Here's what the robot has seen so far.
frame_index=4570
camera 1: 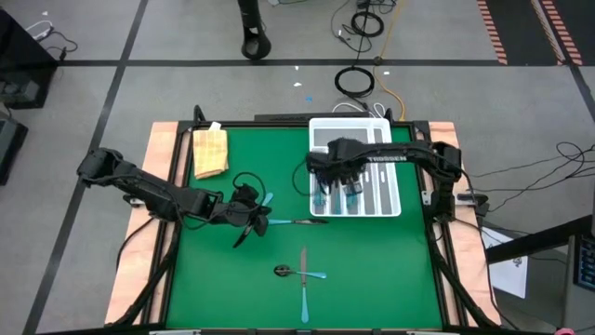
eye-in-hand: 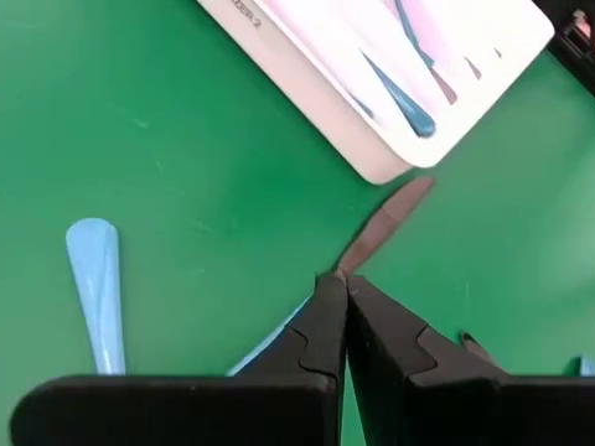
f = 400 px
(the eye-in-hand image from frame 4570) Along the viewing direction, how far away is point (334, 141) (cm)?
26.2 cm, roughly.
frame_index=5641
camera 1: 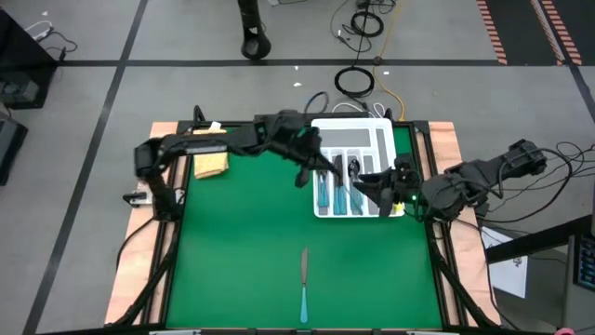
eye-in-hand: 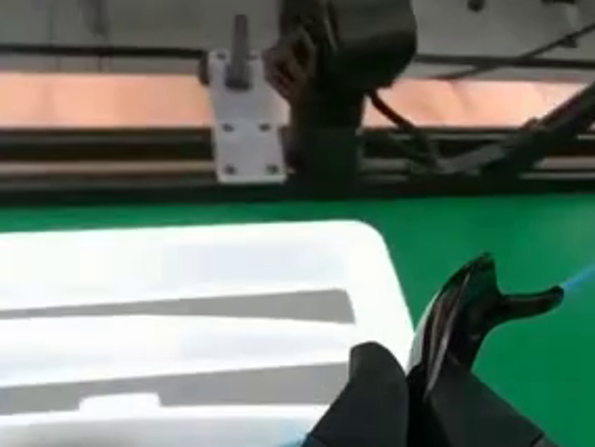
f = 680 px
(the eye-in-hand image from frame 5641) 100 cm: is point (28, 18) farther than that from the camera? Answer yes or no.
yes
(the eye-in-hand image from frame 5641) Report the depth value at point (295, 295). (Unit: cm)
44.4 cm.
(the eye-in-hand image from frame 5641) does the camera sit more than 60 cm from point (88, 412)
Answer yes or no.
no
